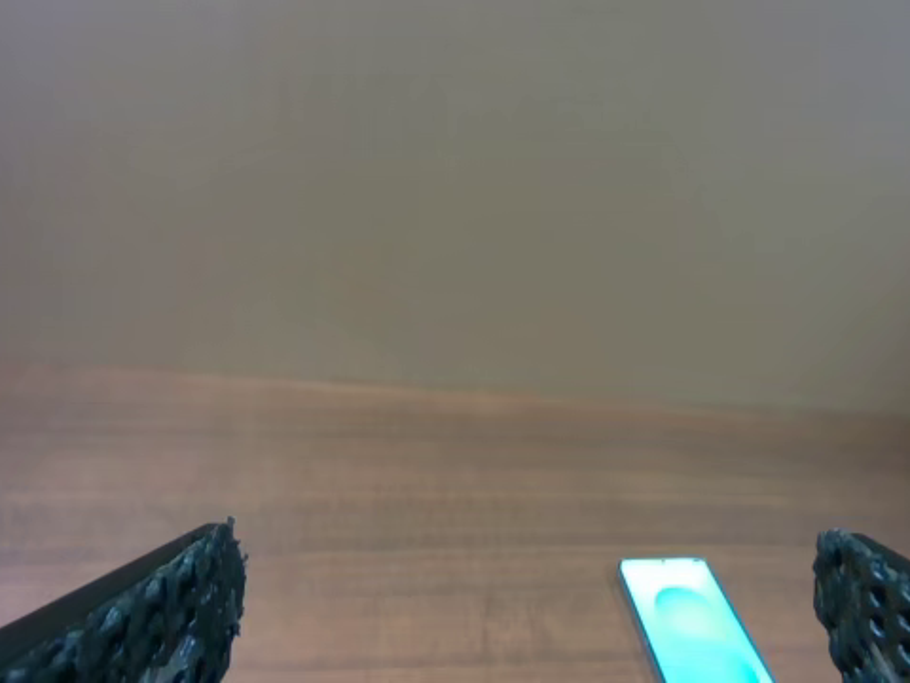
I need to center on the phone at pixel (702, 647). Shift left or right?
right
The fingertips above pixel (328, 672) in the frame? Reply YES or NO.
YES
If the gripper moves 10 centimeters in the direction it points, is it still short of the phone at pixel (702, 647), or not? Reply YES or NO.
YES
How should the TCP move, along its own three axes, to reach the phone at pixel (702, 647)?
10.0 centimeters to the right, 26.4 centimeters down, 18.7 centimeters forward
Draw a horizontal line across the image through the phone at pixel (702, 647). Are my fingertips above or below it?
above
